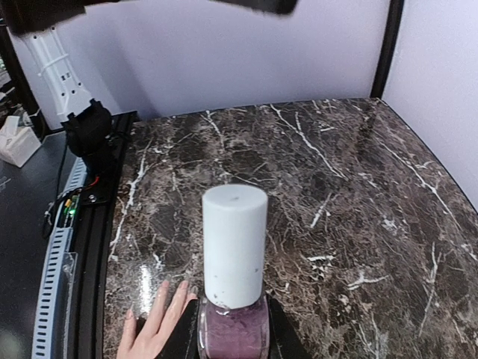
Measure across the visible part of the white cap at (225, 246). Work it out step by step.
Real size: about 1.5 cm
Edges: (204, 246), (264, 246)
Apparent size = 264 - 204 = 60 px
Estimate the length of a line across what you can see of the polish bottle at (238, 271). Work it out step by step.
Real size: about 1.5 cm
Edges: (204, 271), (262, 271)
Apparent size = 262 - 204 = 58 px
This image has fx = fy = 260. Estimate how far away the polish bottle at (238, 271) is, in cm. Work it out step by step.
Depth = focal length * real size / apparent size = 260 * 1.5 / 58 = 6.7 cm
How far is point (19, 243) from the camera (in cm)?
36.2
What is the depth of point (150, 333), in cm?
25.6
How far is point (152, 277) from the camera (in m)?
0.333
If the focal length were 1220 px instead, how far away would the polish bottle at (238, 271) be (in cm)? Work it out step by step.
Depth = focal length * real size / apparent size = 1220 * 1.5 / 58 = 31.6 cm
